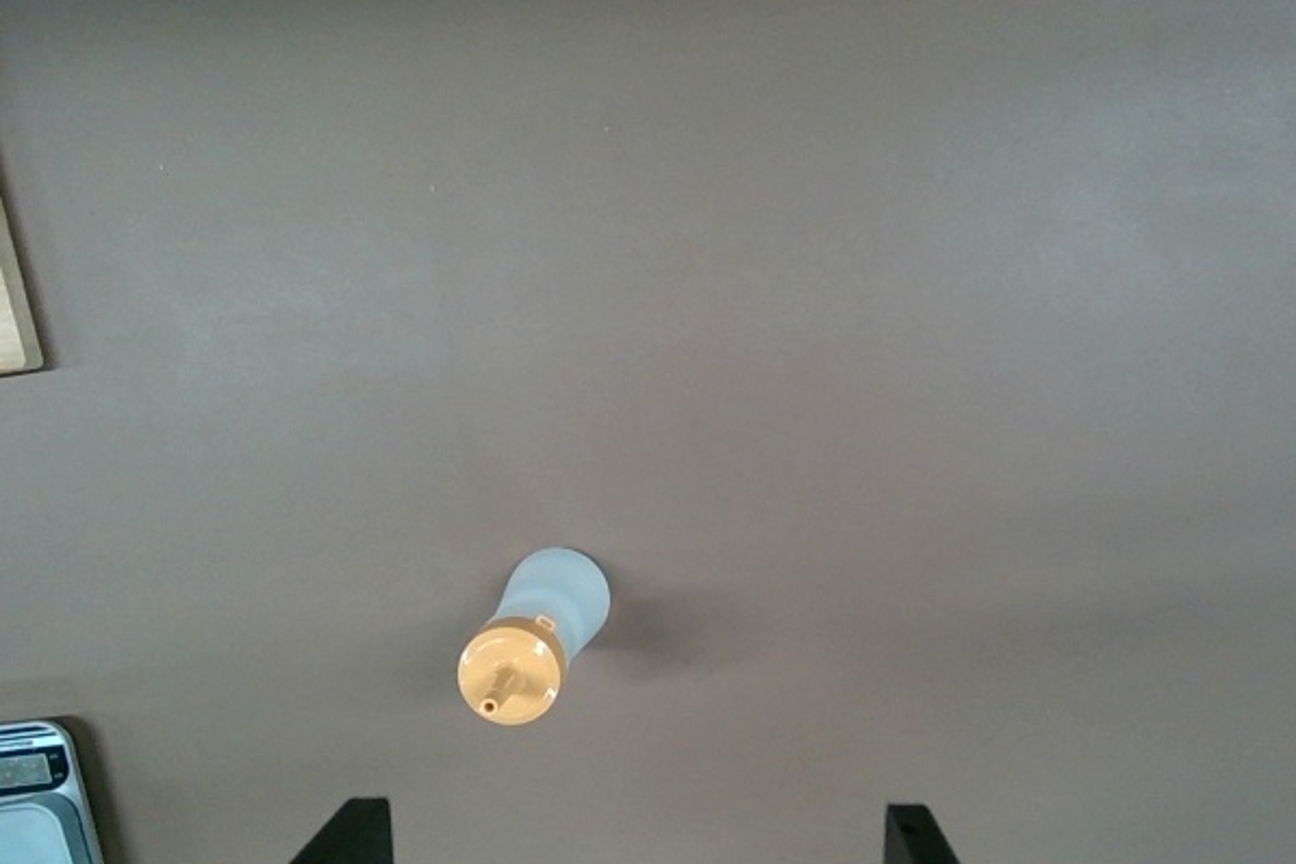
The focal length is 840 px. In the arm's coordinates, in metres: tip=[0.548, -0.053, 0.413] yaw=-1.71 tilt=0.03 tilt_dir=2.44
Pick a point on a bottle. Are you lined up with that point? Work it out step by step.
Bottle: at (539, 637)
Spot straight below the gripper: (686, 519)
Offset right in the image ≈ -0.073 m
Offset up in the image ≈ -0.037 m
Image right, in the arm's axes = (cos(yaw), sin(yaw)) = (cos(-1.71), sin(-1.71)) = (-0.139, -0.990)
Image up, in the arm's axes = (-sin(yaw), cos(yaw)) = (0.990, -0.139)
Move = offset right × image right + offset up × image up = -0.073 × (-0.139, -0.990) + (-0.037) × (0.990, -0.139) = (-0.026, 0.077) m
New position = tip + move = (0.548, -0.053) + (-0.026, 0.077) = (0.522, 0.024) m
Distance to move = √((-0.026)² + 0.077²) = 0.081 m
Lined up (within 0.02 m)? 0.081 ≥ 0.02, so no
